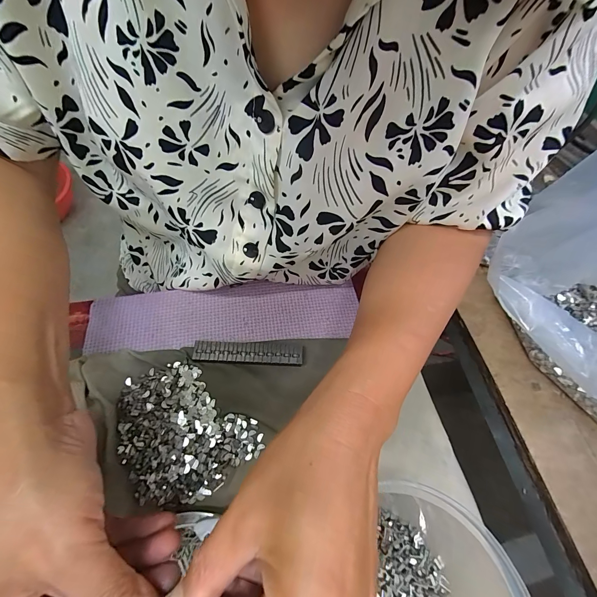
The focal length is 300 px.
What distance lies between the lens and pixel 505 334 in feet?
0.923

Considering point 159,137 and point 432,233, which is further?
point 432,233

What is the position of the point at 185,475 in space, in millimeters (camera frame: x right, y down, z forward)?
(-85, 134, 225)

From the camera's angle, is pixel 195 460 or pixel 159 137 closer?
pixel 159 137

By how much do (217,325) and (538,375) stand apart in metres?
0.299

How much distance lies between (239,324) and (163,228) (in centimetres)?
11.7

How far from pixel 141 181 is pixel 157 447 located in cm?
20.2

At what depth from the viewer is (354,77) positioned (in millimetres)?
144

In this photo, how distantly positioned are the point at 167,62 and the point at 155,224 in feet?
0.479

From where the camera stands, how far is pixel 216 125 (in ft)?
0.618

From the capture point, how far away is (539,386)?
0.852 feet

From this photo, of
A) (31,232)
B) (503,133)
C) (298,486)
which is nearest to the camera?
(298,486)

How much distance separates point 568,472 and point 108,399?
37.0 cm

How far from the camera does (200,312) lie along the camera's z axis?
301 millimetres

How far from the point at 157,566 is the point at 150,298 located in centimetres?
22.2

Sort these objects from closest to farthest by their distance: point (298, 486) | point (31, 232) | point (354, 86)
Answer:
point (298, 486), point (354, 86), point (31, 232)

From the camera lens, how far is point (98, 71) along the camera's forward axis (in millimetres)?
172

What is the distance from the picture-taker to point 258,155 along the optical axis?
188 millimetres

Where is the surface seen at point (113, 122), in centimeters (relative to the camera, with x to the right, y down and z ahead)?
(-11.8, -11.1, 18.9)

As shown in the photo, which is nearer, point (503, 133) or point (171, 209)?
point (503, 133)

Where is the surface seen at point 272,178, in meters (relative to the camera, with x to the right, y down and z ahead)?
(-0.017, -0.077, 0.192)

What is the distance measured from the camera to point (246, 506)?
0.127 metres

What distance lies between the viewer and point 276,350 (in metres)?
0.276
